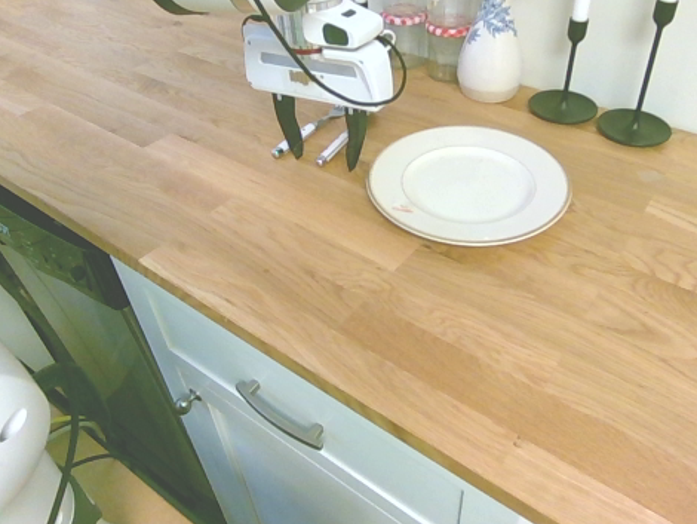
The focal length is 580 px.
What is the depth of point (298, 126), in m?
0.780
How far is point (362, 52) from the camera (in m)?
0.646
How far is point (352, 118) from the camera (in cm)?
71.5
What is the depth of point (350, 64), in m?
0.668
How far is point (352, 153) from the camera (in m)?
0.746
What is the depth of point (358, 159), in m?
0.763
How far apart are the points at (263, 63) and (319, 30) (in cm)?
12.1
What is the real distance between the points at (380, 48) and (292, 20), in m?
0.102
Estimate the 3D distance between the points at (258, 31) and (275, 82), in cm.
6.3
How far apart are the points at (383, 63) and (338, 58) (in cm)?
5.1
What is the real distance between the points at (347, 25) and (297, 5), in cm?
8.5
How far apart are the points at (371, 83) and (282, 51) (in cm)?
12.6
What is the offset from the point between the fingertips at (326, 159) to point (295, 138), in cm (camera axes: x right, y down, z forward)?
-4.1, -2.7, -0.7
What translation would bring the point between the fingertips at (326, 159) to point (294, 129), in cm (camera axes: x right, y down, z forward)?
-4.1, -3.8, -1.5
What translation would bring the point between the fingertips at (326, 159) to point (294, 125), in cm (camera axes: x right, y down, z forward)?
-4.1, -4.4, -1.7
